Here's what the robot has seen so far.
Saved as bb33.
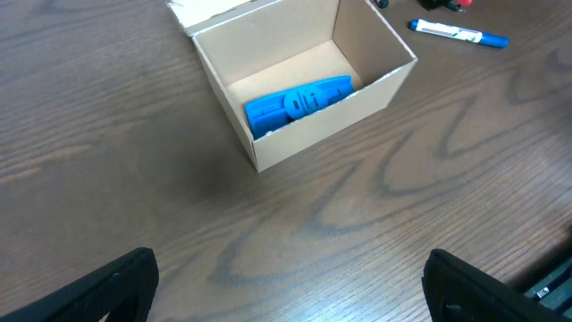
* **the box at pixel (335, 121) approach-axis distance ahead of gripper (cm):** 25
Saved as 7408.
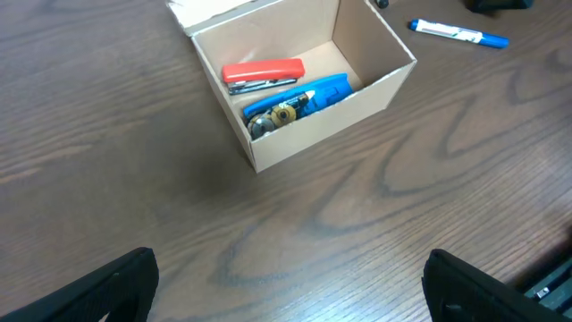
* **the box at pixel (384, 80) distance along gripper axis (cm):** 23
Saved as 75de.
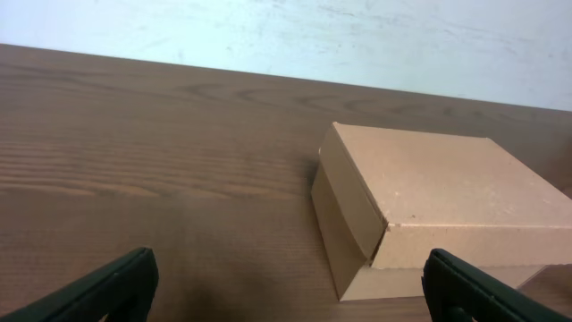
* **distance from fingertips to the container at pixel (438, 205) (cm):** 16
